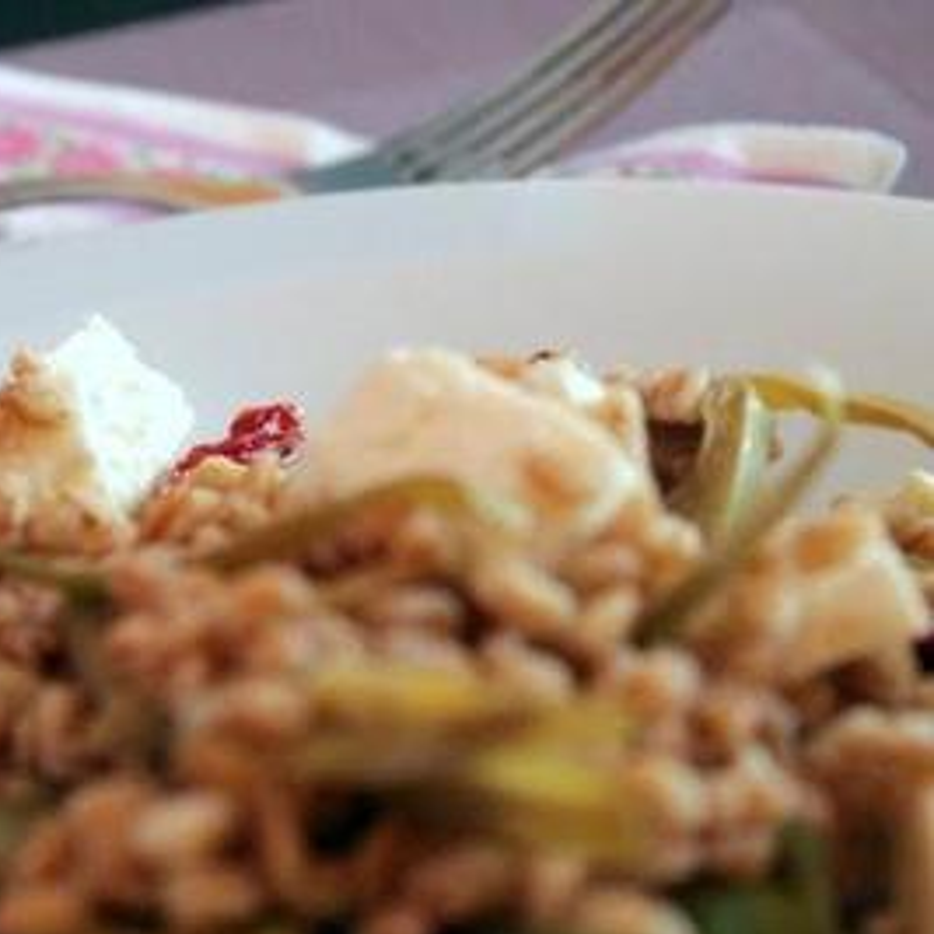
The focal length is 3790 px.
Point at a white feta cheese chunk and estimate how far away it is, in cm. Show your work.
Location: (473, 446)
Endpoints: (323, 421), (652, 480)
Span in pixels = sqrt((652 - 323)^2 + (480 - 421)^2) = 334 px
Real span: about 2.3 cm
Depth = focal length * real span / span in pixels = 3790 * 2.3 / 334 = 26.1 cm
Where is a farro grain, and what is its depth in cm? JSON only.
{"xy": [641, 932], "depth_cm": 23.2}
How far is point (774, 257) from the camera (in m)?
0.35
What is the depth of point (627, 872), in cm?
23.4
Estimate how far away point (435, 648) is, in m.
0.24
